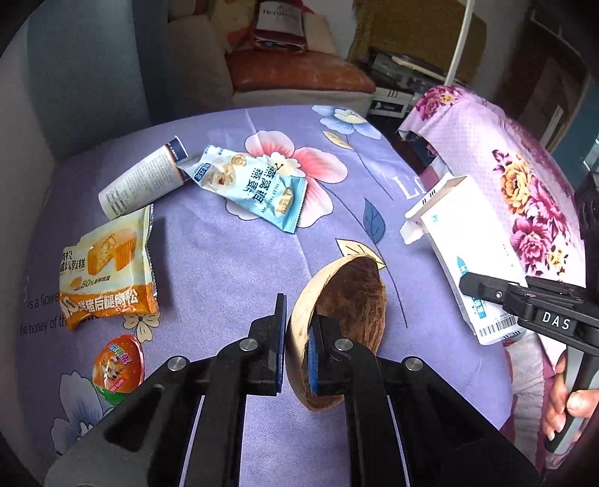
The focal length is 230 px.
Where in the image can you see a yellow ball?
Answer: No yellow ball in view, so I can't say.
At which pixel can you see the brown half coconut shell, and how far away, in cm?
Answer: x=347, y=299, 15.4 cm
From the camera, how far is the orange cake wrapper? Tell me briefly.
Answer: The camera is 15.9 cm from the orange cake wrapper.
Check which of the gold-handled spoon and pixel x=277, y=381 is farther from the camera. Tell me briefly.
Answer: I can't spot any gold-handled spoon.
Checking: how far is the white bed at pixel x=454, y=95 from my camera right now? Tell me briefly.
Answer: I don't see a white bed.
Is a blue snack wrapper visible? Reply YES or NO.
Answer: YES.
